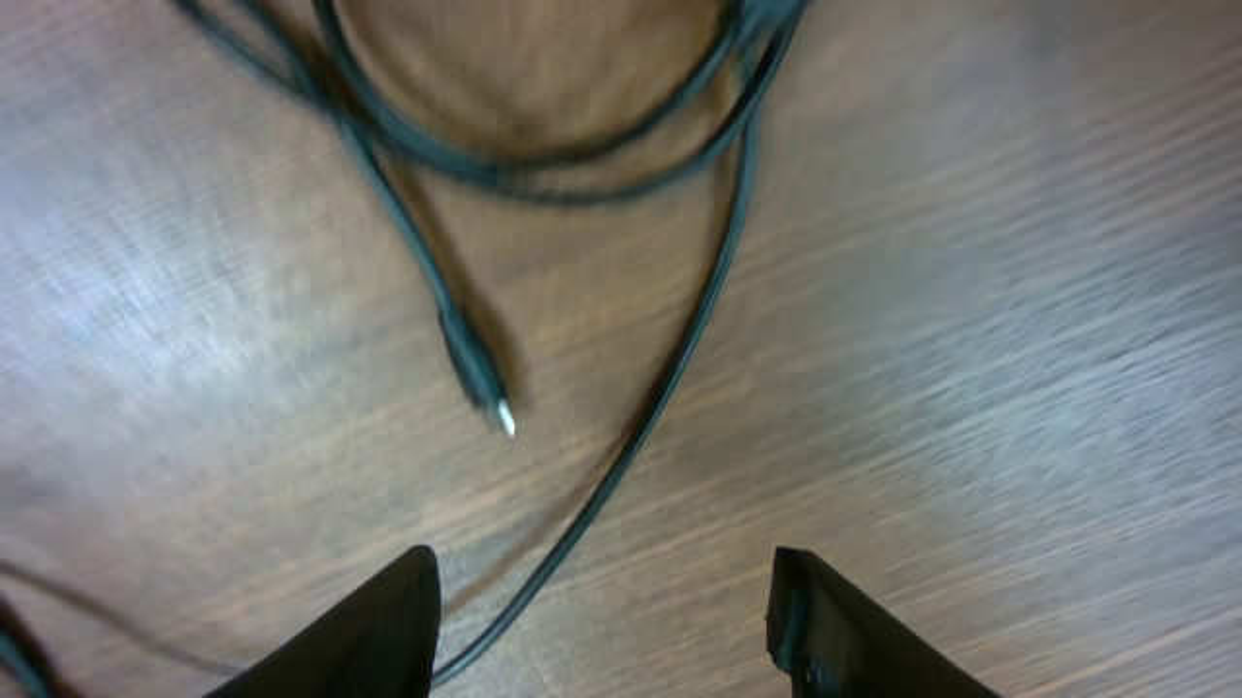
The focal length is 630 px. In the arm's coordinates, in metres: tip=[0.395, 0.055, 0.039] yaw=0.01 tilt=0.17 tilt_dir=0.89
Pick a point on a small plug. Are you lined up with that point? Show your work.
Small plug: at (472, 359)
Going straight down, the gripper lands at: (591, 438)
Error right in the picture ≈ -0.025 m
Error up in the picture ≈ 0.020 m
Picture right, in the arm's axes = (cos(yaw), sin(yaw)) = (cos(0.01), sin(0.01)) = (1.000, 0.010)
Picture up, in the arm's axes = (-sin(yaw), cos(yaw)) = (-0.010, 1.000)
Move = error right × picture right + error up × picture up = -0.025 × (1.000, 0.010) + 0.020 × (-0.010, 1.000) = (-0.025, 0.020) m
New position = tip + move = (0.395, 0.055) + (-0.025, 0.020) = (0.370, 0.075) m
Distance to move = √((-0.025)² + 0.020²) = 0.032 m
Lined up (within 0.02 m)? 0.032 ≥ 0.02, so no
